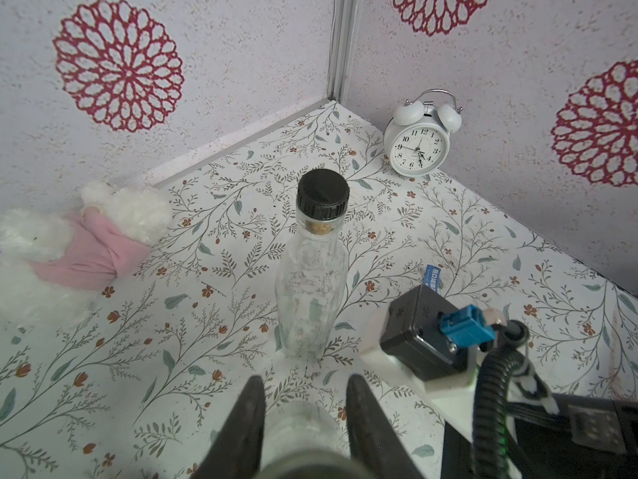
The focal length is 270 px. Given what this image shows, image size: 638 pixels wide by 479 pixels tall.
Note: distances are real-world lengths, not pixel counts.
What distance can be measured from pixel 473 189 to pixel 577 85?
8.69 inches

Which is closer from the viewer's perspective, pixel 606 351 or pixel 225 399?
pixel 225 399

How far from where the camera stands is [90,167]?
0.427 meters

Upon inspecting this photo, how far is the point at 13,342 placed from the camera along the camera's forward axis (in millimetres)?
328

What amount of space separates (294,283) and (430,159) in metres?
0.413

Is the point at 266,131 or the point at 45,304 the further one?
the point at 266,131

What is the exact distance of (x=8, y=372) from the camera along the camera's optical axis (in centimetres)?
31.1

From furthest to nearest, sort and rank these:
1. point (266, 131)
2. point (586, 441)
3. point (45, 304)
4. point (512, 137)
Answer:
point (266, 131) > point (512, 137) > point (45, 304) > point (586, 441)

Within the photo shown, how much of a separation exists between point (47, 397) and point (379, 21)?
2.561 feet

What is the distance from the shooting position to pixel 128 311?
1.181 feet

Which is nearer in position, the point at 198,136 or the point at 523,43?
the point at 523,43

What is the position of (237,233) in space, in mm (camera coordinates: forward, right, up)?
(441, -137, 9)

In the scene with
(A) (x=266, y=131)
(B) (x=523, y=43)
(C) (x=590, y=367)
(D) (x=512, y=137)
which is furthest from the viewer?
(A) (x=266, y=131)

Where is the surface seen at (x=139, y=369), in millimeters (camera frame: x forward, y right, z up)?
(325, -222, -150)

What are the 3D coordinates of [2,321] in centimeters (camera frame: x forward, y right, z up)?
(27.9, -34.5, -8.4)

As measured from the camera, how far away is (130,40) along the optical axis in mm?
371

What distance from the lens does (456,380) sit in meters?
0.123

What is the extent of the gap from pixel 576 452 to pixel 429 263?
1.010 feet

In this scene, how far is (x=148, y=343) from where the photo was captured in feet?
1.121

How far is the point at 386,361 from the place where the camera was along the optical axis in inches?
5.44

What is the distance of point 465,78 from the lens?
50.0 cm

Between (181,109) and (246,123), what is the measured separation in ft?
0.484

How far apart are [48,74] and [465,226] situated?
0.650 metres
